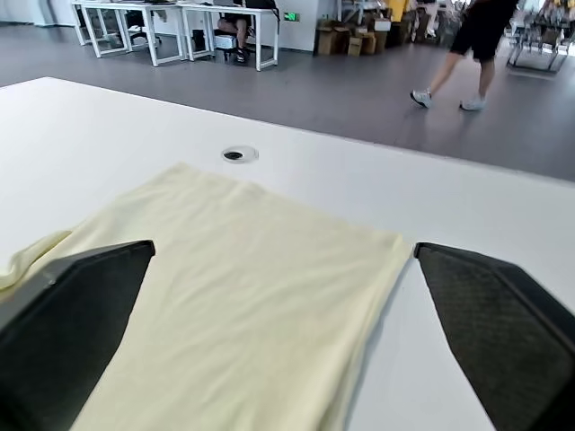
Measure the straight-line distance from the hem near (x=296, y=211) to the spot at (x=100, y=361).
Best guess: 26.1 centimeters.
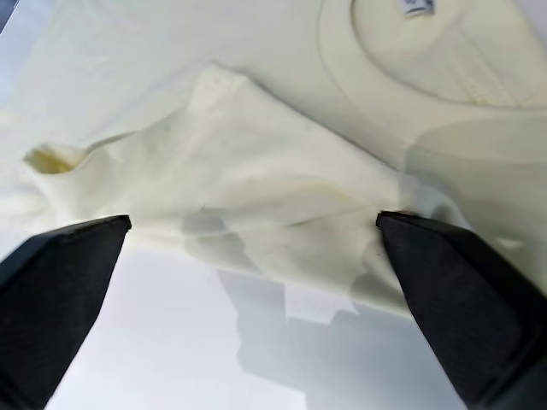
Measure the straight-line distance from the spot at (x=48, y=245) to the folded sleeve near (x=256, y=179).
Best guess: 7.7 centimeters.
